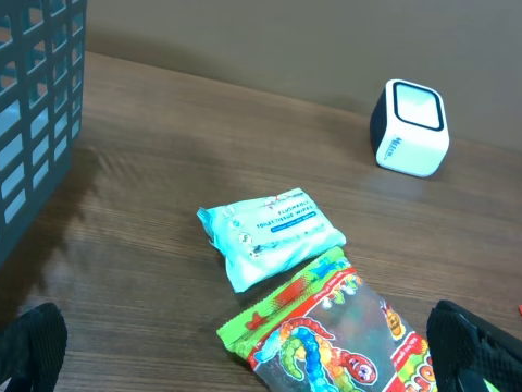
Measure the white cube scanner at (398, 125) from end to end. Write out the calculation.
Real size ≈ 11.5 cm
Edges: (371, 118), (448, 138)
Apparent size = sqrt((448 - 371)^2 + (138 - 118)^2) = 80 px
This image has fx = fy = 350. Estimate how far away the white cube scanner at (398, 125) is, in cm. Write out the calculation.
Depth = focal length * real size / apparent size = 350 * 11.5 / 80 = 50.3 cm
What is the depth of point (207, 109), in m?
0.505
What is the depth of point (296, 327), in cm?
23.8
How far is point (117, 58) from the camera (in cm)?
56.8
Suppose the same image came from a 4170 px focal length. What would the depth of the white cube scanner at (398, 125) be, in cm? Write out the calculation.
Depth = focal length * real size / apparent size = 4170 * 11.5 / 80 = 599.4 cm
